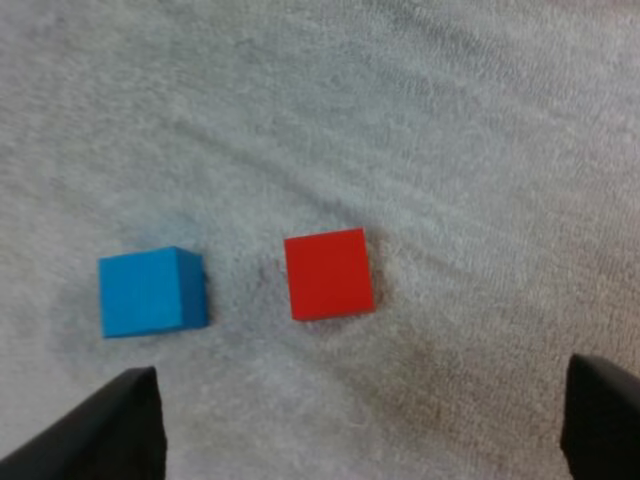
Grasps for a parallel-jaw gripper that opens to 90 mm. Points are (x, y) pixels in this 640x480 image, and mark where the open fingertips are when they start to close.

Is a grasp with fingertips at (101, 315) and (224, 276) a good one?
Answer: Yes

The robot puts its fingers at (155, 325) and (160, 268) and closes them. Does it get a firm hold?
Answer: No

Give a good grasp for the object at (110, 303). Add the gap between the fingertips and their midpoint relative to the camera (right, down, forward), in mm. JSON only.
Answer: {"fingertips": [[155, 248], [165, 346]], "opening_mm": 51, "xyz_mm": [-85, 24, 313]}

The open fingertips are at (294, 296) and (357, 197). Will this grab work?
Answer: No

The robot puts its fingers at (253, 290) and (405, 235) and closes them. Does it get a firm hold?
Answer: Yes

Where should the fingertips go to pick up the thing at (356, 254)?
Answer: [[272, 287], [392, 270]]

